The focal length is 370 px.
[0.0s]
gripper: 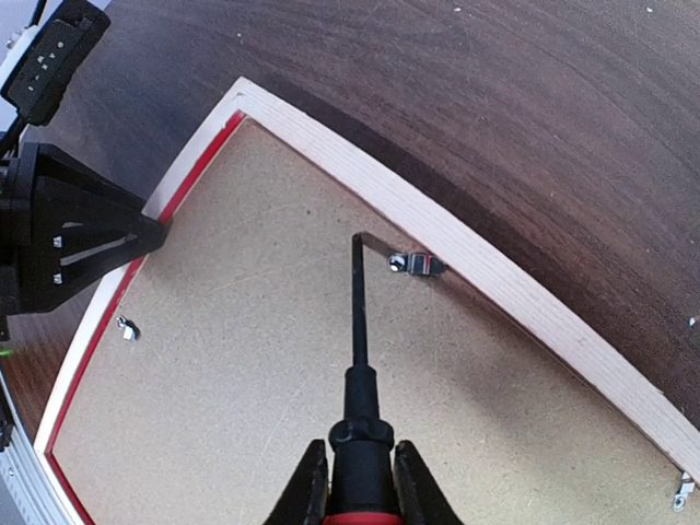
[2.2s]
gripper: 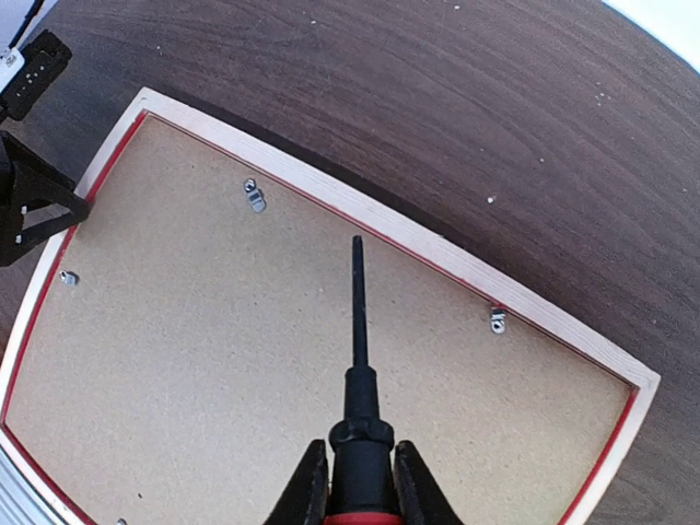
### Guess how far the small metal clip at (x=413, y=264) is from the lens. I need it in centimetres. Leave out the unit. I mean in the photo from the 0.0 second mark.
14.6

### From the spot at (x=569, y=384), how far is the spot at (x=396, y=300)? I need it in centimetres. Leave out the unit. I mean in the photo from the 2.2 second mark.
12.5

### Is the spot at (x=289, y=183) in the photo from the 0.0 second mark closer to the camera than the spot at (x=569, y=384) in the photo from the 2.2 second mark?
yes

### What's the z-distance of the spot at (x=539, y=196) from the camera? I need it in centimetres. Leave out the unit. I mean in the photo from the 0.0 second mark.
14.7

